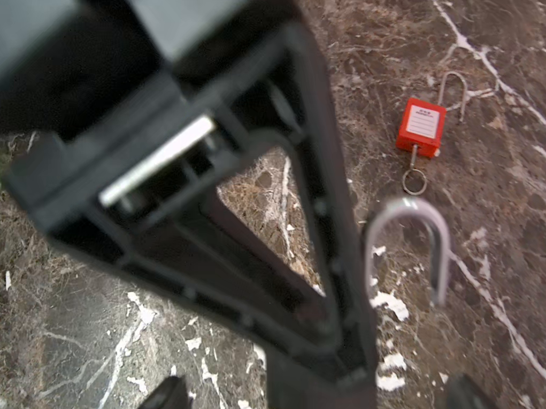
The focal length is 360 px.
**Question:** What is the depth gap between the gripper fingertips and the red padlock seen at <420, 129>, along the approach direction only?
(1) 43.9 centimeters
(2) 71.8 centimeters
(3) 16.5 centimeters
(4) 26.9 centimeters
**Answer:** 4

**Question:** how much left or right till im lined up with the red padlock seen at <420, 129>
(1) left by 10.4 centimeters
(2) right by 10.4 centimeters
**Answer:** 2

